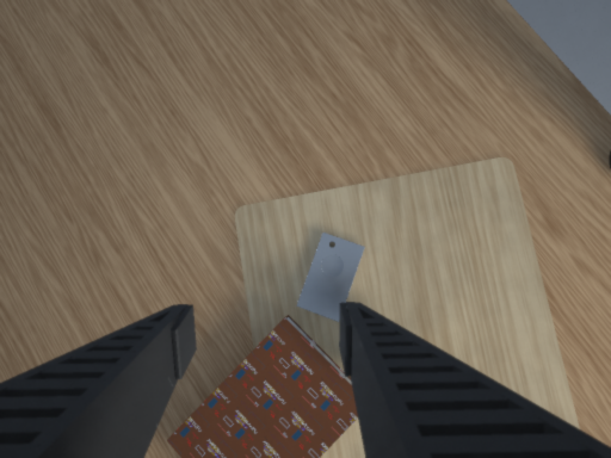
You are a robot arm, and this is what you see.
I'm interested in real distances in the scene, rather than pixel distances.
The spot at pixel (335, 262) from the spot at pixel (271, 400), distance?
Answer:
194 mm
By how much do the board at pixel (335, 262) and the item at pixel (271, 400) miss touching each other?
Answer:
17 mm
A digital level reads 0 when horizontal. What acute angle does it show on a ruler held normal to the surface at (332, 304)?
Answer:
90 deg
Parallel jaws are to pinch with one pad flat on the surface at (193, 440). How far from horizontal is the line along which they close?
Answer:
90 deg
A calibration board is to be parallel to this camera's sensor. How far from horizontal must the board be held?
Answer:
9 deg
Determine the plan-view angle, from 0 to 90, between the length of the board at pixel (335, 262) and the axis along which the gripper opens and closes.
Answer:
69 deg
